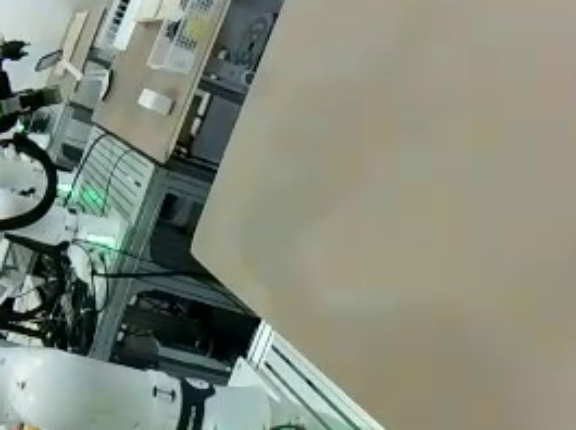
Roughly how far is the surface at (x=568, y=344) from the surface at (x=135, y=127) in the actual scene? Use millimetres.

2004 mm

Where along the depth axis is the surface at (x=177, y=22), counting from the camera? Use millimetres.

2375 mm

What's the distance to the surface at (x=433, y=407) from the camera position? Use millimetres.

665 mm

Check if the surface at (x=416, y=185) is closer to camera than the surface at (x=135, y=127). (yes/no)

yes

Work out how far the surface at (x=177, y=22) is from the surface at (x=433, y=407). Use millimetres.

1931 mm

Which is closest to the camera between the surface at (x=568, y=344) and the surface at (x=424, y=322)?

the surface at (x=568, y=344)

